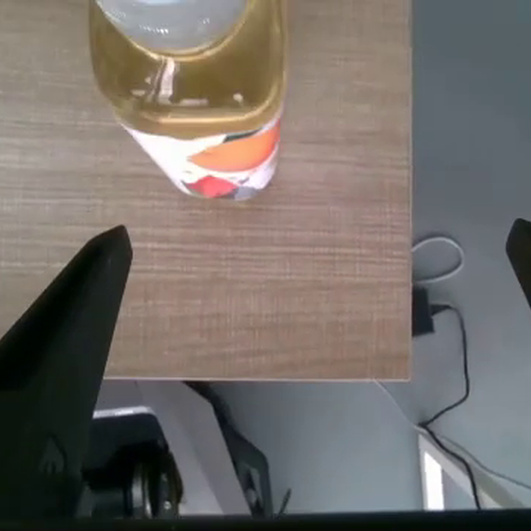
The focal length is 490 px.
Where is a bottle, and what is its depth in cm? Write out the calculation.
Location: (189, 89)
Endpoints: (108, 99), (282, 99)
Apparent size = 282 − 108 = 174 px
Physical size ≈ 5.5 cm
Depth = focal length × physical size ÷ apparent size = 490 × 5.5 ÷ 174 = 15.5 cm
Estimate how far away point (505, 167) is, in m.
1.079
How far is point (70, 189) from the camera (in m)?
0.287
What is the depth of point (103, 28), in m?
0.134
